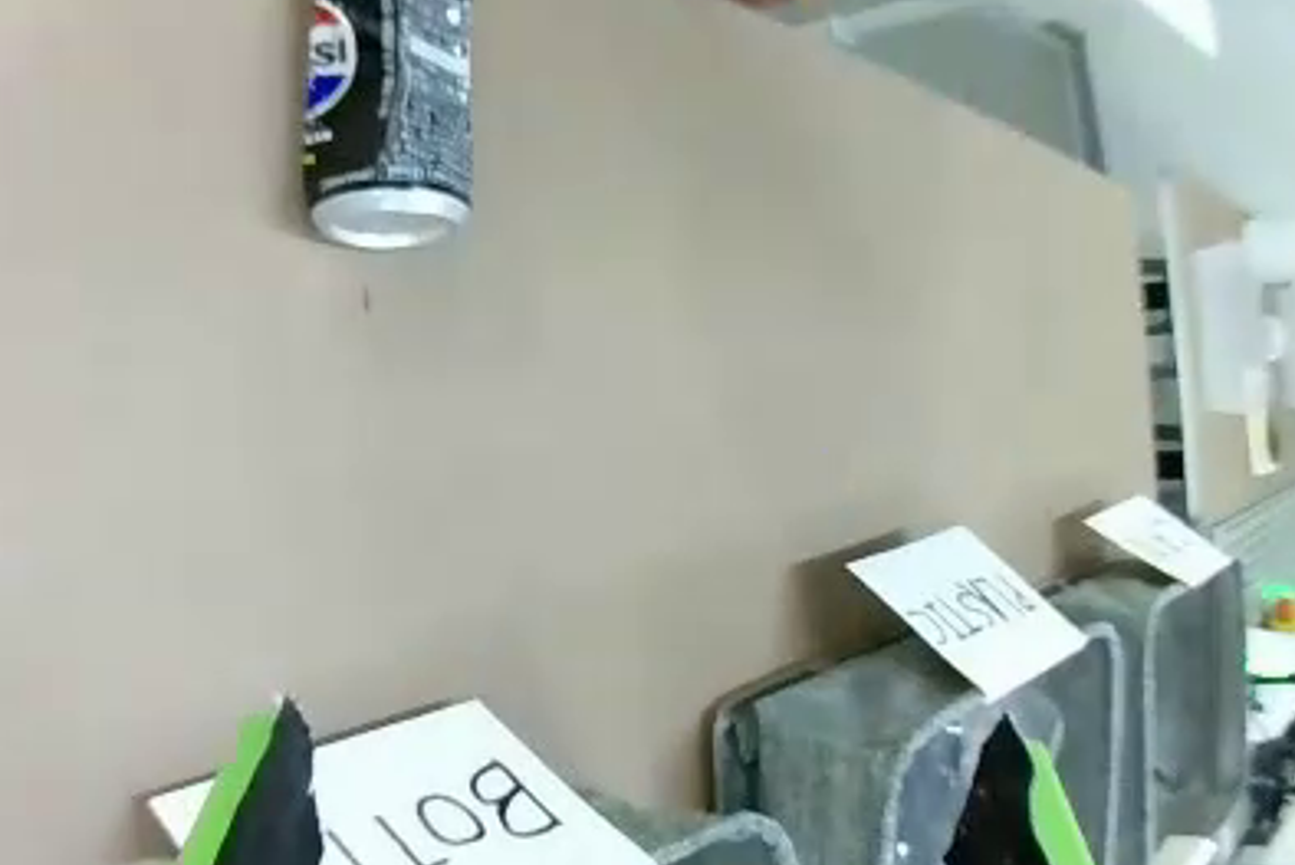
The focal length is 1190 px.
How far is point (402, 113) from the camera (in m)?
0.37
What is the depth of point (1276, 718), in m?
1.79
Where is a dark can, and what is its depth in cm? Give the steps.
Position in the image: (389, 77)
Edges: (307, 74), (471, 74)
Span in pixels = 471 - 307 = 164 px
Physical span ≈ 5.6 cm
Distance = focal length · physical span / span in pixels = 1190 · 5.6 / 164 = 40.6 cm
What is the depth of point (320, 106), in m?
0.38
